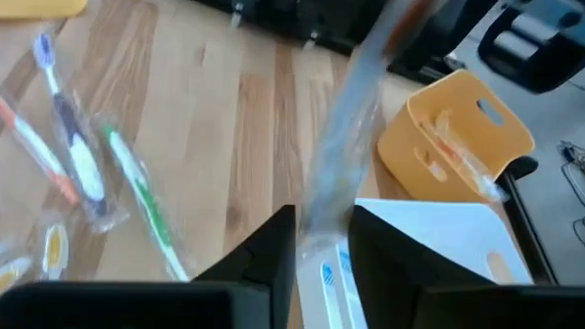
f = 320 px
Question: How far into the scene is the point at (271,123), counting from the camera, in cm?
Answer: 36 cm

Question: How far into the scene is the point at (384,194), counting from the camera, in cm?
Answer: 38 cm

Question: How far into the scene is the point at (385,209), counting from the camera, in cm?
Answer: 26 cm

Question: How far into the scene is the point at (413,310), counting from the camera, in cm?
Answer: 6 cm

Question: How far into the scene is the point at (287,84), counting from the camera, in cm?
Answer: 40 cm

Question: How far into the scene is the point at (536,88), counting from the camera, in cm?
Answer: 14 cm

